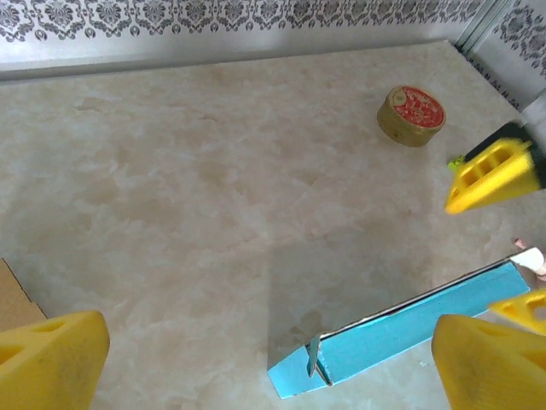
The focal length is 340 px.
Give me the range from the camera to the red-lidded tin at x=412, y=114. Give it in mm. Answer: roughly 513 mm
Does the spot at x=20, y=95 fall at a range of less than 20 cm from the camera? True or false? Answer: false
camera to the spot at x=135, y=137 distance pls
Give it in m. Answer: roughly 0.435 m
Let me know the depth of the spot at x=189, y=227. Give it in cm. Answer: roughly 38.5 cm
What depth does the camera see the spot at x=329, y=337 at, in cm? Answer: roughly 21.8 cm
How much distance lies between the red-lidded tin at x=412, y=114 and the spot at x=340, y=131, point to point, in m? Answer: roughly 0.112 m
